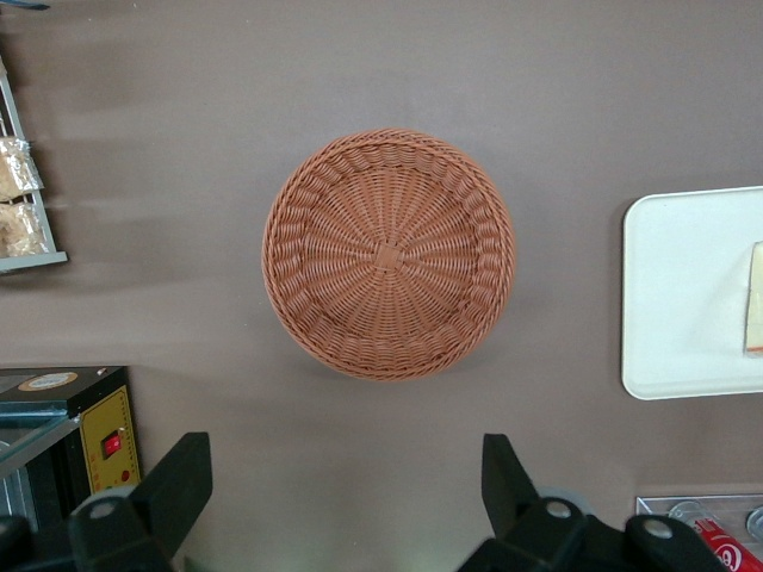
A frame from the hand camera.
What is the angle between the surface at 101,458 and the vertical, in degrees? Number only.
0
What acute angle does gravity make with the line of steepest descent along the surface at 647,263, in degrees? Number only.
89
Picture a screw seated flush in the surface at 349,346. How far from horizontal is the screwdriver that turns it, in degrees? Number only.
42
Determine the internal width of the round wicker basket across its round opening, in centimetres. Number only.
27.4
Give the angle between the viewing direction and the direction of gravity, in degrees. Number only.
10
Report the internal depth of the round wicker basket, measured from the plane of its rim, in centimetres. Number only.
4.5
